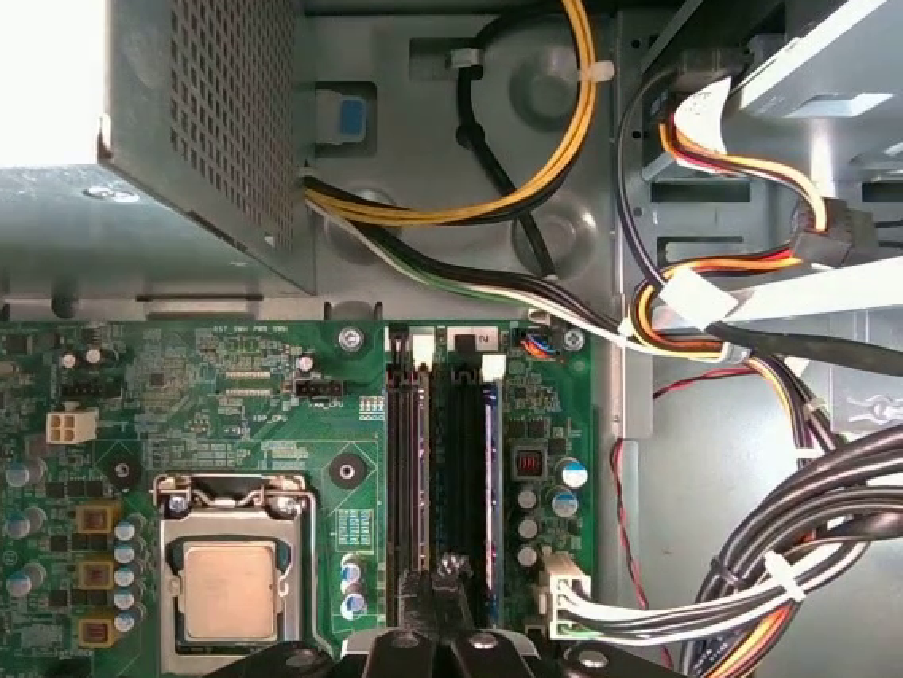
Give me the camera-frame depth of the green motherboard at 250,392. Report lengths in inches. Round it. 8 inches
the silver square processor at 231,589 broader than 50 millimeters no
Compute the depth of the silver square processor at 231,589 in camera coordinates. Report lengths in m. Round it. 0.20 meters
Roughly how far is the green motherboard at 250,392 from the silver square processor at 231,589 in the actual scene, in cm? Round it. 6 centimeters
